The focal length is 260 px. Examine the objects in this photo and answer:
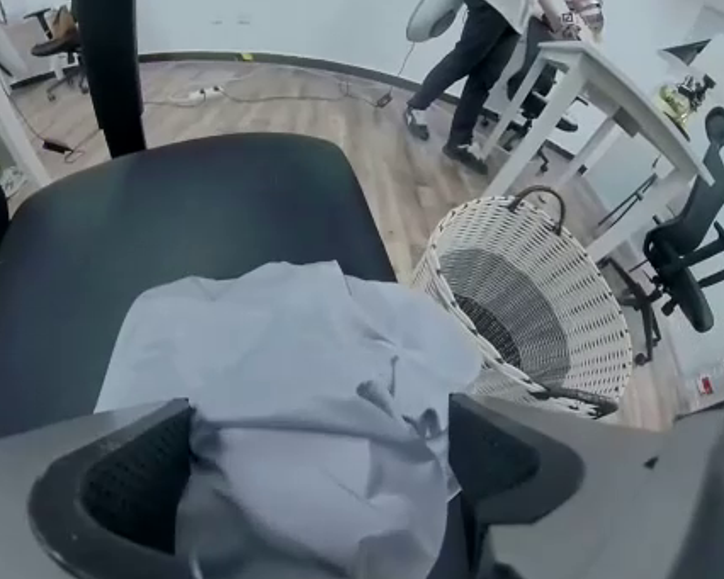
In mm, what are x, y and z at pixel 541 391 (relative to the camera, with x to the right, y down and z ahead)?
(203, 115, 257)

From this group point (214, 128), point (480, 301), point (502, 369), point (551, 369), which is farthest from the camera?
point (214, 128)

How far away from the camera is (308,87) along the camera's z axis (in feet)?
4.67

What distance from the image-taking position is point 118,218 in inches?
6.32

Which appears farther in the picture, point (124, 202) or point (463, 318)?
point (463, 318)

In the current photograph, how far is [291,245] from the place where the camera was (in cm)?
18.8

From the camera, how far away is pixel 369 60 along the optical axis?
64.41 inches

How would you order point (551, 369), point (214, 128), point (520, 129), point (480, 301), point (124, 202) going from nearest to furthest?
point (124, 202) → point (551, 369) → point (480, 301) → point (214, 128) → point (520, 129)

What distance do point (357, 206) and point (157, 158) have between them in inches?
8.30

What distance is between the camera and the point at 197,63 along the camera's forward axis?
136.8cm

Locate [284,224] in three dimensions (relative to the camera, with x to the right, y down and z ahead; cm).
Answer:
(-6.2, -5.2, 19.5)

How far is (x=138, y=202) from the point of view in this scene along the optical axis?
17.0 cm

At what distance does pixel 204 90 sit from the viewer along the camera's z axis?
1.06 meters

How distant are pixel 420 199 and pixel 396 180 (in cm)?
13.6

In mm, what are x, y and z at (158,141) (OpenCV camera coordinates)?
(-898, -667, 827)

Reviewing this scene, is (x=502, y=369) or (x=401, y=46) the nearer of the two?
(x=502, y=369)

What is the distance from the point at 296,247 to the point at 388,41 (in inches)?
91.44

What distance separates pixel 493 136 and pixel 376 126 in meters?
0.72

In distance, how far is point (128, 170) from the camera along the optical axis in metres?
0.18

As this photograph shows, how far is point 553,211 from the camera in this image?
1447 millimetres

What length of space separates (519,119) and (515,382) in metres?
2.48

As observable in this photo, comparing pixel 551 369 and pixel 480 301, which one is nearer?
pixel 551 369

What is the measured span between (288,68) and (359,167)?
4.715 ft
